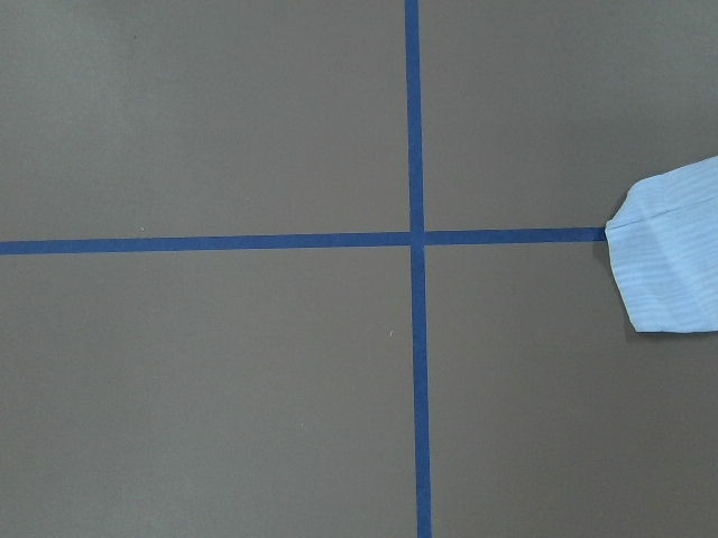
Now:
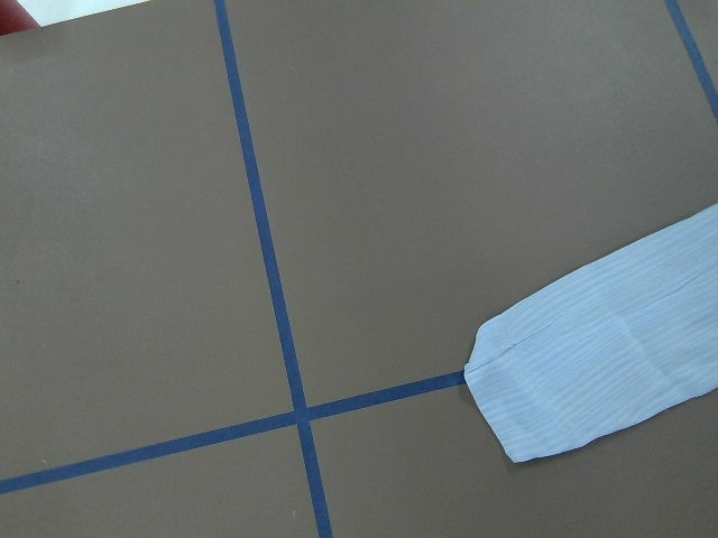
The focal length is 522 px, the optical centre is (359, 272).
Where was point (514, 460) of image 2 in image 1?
[637, 328]
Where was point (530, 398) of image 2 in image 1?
[671, 270]
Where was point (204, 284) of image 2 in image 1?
[337, 77]
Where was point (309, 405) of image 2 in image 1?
[427, 229]
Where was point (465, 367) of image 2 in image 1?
[607, 223]
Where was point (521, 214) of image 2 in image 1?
[710, 68]
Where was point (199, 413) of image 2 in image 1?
[309, 213]
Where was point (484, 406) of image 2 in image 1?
[618, 268]
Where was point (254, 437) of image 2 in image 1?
[363, 249]
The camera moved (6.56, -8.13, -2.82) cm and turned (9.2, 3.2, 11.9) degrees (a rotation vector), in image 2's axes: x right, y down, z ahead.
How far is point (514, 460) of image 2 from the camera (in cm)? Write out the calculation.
Same point in image 1: (637, 328)
Lens distortion: small
With the camera's turn undone = (637, 328) rotated by (-9.2, -3.2, -11.9) degrees = (620, 355)
Disparity in x = 620 − 514 = 106 px
Pixels from centre = 620 − 359 = 261 px
Depth = (focal length × move right − pixels from centre × move ahead) ÷ disparity = (522 × 6.56 − 261 × (-2.82)) ÷ 106 = (3424.32 − (-736.02)) ÷ 106 = 4160.34 ÷ 106 = 39.2 cm
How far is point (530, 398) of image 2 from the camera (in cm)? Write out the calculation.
Same point in image 1: (671, 270)
Lens distortion: small
With the camera's turn undone = (671, 270) rotated by (-9.2, -3.2, -11.9) degrees = (635, 293)
Disparity in x = 635 − 530 = 105 px
Pixels from centre = 635 − 359 = 276 px
Depth = (focal length × move right − pixels from centre × move ahead) ÷ disparity = (522 × 6.56 − 276 × (-2.82)) ÷ 105 = (3424.32 − (-778.32)) ÷ 105 = 4202.64 ÷ 105 = 40.0 cm
